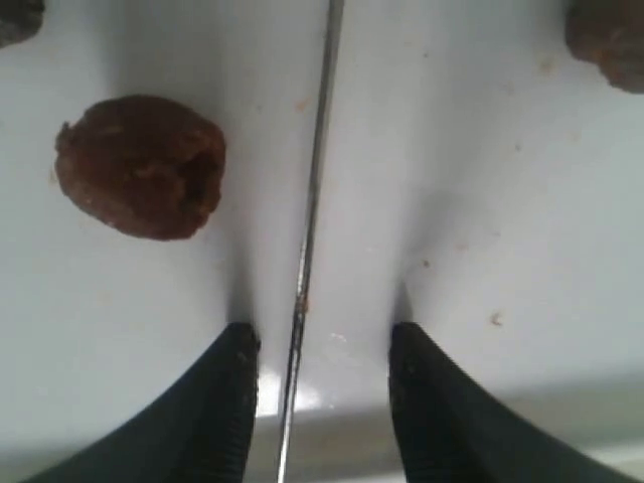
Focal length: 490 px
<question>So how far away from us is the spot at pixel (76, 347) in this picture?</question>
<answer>It's 116 mm away.</answer>
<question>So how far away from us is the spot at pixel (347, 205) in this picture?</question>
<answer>It's 107 mm away.</answer>
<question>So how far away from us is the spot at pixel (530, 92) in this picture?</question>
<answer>It's 101 mm away.</answer>
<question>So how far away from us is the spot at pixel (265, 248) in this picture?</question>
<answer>It's 110 mm away.</answer>
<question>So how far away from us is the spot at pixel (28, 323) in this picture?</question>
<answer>It's 113 mm away.</answer>
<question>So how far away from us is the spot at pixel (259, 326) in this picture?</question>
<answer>It's 116 mm away.</answer>
